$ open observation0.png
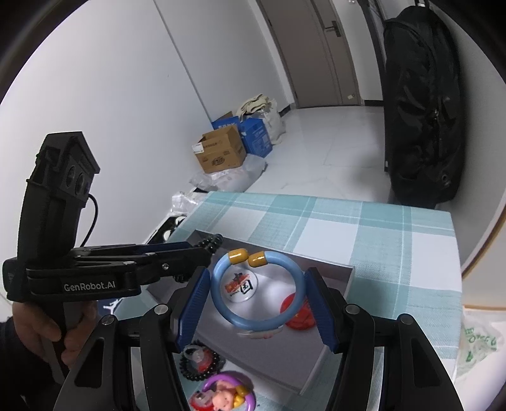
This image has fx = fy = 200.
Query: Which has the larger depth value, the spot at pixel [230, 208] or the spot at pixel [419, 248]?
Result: the spot at pixel [230, 208]
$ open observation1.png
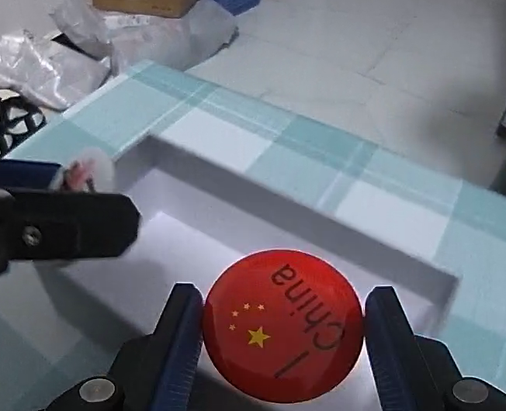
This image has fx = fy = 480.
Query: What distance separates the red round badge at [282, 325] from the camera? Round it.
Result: 12 centimeters
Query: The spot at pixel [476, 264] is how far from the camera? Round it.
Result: 28 centimeters
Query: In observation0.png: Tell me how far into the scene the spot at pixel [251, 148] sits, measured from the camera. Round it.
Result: 125 centimeters
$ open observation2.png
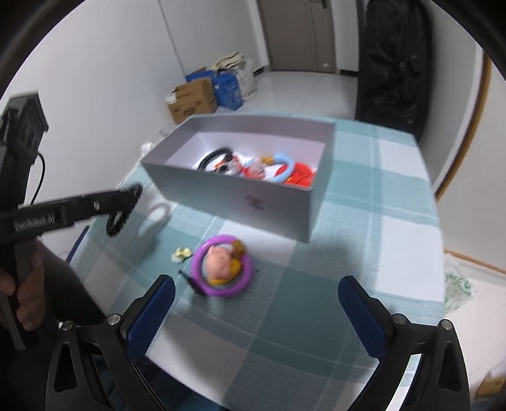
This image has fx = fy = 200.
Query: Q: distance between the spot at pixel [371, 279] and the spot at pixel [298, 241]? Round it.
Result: 7 centimeters
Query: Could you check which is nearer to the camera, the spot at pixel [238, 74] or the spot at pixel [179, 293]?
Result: the spot at pixel [179, 293]
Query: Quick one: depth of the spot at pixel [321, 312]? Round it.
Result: 12 centimeters
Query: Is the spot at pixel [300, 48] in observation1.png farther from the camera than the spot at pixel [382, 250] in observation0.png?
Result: yes
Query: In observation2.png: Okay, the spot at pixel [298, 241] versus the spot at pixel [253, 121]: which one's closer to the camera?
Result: the spot at pixel [298, 241]
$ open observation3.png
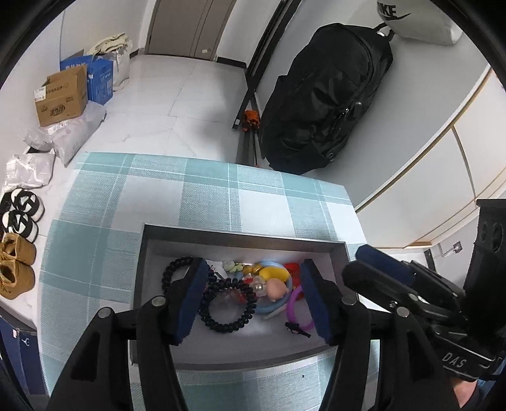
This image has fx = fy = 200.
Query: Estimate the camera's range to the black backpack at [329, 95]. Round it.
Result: 31 centimeters
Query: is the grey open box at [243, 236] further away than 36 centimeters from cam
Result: no
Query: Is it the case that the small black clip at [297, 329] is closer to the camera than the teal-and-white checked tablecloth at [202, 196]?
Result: yes
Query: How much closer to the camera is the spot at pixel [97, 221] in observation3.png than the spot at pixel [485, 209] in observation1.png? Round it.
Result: 16 centimeters
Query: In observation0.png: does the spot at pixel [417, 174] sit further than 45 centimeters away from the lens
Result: no
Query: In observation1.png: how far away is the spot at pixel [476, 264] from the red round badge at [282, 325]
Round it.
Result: 21 centimeters
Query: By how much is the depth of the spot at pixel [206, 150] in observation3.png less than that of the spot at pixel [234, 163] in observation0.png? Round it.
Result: 24 centimeters
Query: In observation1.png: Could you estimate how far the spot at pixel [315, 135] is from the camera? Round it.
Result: 36 centimeters
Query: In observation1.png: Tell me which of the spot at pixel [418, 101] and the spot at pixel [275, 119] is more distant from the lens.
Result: the spot at pixel [418, 101]
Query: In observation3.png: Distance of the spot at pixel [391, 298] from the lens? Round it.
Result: 8 centimeters
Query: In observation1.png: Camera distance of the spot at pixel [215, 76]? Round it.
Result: 116 centimeters
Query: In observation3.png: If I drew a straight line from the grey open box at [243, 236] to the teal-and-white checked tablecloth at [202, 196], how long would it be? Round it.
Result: 10 centimeters
